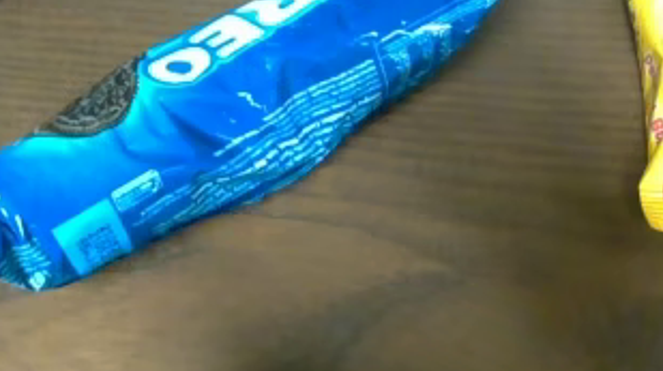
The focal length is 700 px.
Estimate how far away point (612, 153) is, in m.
0.221
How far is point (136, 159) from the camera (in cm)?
18.6
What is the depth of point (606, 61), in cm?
23.4
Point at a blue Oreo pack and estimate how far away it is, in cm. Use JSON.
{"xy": [209, 125], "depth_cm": 19.2}
